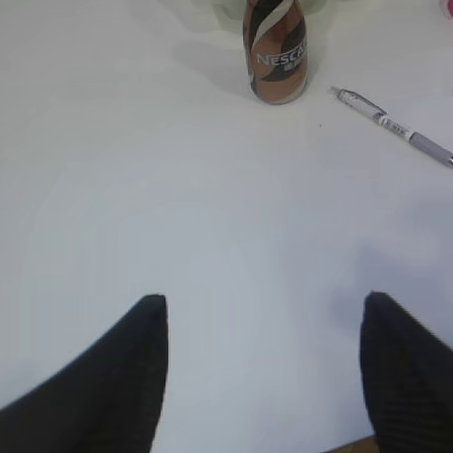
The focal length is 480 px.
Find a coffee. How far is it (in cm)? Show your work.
Location: (275, 40)
Endpoints: (243, 42), (306, 42)
Apparent span = 306 - 243 = 63 px
True span ≈ 5.6 cm
Distance = focal length * true span / apparent span = 480 * 5.6 / 63 = 42.7 cm
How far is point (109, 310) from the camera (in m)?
0.399
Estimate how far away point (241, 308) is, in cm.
38.7
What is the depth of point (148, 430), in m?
0.103
